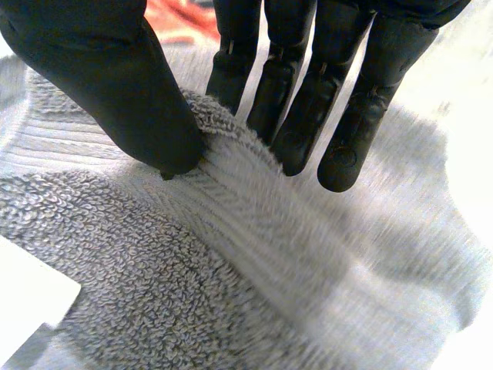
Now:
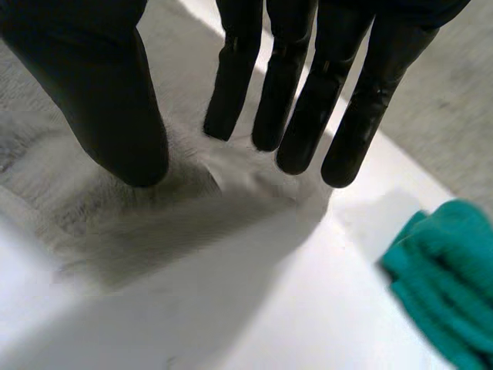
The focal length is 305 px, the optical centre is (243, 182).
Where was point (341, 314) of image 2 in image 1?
out of view
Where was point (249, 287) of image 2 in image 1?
out of view
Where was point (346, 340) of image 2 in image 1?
out of view
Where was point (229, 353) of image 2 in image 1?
out of view
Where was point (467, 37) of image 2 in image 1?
out of view
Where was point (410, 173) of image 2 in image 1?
out of view
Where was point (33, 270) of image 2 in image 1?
out of view
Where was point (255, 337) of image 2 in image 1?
out of view
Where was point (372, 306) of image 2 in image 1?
out of view
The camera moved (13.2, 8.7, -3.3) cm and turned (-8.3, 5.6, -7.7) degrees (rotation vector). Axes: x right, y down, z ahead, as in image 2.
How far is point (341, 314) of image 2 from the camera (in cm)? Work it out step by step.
In image 1: out of view, so can't triangulate
Depth by eye: about 21.4 cm
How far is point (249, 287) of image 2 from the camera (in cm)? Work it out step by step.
In image 1: out of view, so can't triangulate
Depth by eye: about 19.0 cm
